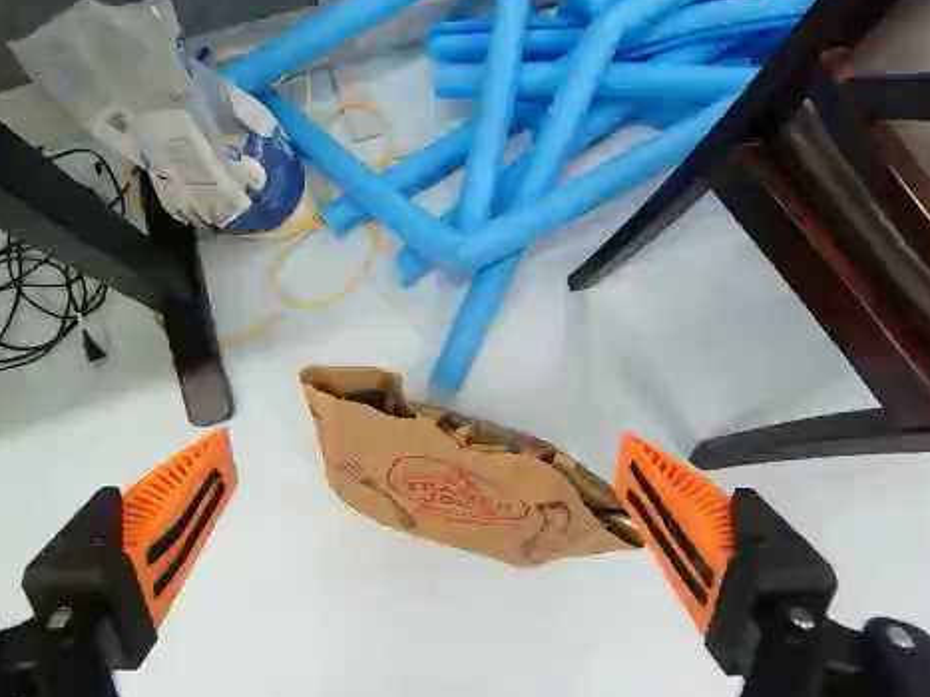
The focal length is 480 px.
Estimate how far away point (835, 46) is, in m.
0.334
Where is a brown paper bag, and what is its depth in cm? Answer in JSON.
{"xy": [451, 478], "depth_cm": 54.7}
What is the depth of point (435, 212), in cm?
87.1
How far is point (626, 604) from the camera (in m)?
0.717
